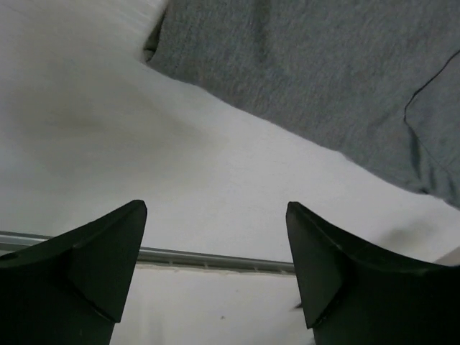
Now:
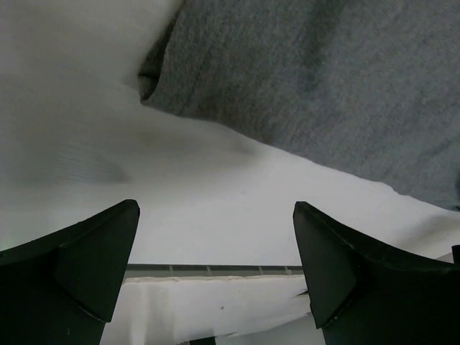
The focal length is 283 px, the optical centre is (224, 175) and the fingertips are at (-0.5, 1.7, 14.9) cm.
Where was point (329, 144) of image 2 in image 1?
[286, 107]
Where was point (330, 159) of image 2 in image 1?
[290, 122]
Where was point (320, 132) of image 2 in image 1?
[276, 95]
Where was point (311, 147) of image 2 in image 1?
[272, 109]
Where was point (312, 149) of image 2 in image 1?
[273, 111]
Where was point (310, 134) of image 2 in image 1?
[269, 97]
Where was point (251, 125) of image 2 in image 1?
[225, 91]
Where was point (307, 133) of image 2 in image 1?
[267, 96]
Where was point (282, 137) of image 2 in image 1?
[248, 101]
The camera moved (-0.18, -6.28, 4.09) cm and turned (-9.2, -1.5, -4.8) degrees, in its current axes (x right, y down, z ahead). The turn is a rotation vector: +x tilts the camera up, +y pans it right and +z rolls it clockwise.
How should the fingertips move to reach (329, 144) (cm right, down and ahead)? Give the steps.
Match in image 1: (286, 107)
Lens distortion: small
With the camera's turn undone = (286, 107) rotated by (9.2, 1.5, 4.8) degrees = (305, 62)
Disparity in y = 62 − 144 = -82 px
Pixels from centre = 62 − 175 = -113 px
Depth = (focal length × move down − pixels from centre × move ahead) ÷ disparity = (283 × (-6.28) − (-113) × 4.09) ÷ (-82) = (-1777.24 − (-462.17)) ÷ (-82) = -1315.07 ÷ (-82) = 16.0 cm
Right of the camera = (x − centre x) × depth ÷ focal length = (329 − 224) × 16.0 ÷ 283 = 5.9 cm
Down from the camera = (y − centre y) × depth ÷ focal length = (144 − 175) × 16.0 ÷ 283 = -1.8 cm
From the fingertips = (right, down, depth) − fingertips = (5.9, -1.8, 16.0) − (-0.5, 1.7, 14.9) = (6.4, -3.5, 1.1) cm
If I closed now, would that point be between the fingertips? no
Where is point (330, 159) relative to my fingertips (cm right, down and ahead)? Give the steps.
Match in image 1: (290, 122)
Lens distortion: small
With the camera's turn undone = (290, 122) rotated by (9.2, 1.5, 4.8) degrees = (307, 79)
Disparity in y = 79 − 159 = -80 px
Pixels from centre = 79 − 175 = -96 px
Depth = (focal length × move down − pixels from centre × move ahead) ÷ disparity = (283 × (-6.28) − (-96) × 4.09) ÷ (-80) = (-1777.24 − (-392.64)) ÷ (-80) = -1384.6 ÷ (-80) = 17.3 cm
Right of the camera = (x − centre x) × depth ÷ focal length = (330 − 224) × 17.3 ÷ 283 = 6.5 cm
Down from the camera = (y − centre y) × depth ÷ focal length = (159 − 175) × 17.3 ÷ 283 = -1.0 cm
From the fingertips = (right, down, depth) − fingertips = (6.5, -1.0, 17.3) − (-0.5, 1.7, 14.9) = (7.0, -2.7, 2.4) cm
If I closed now, would that point be between the fingertips? no
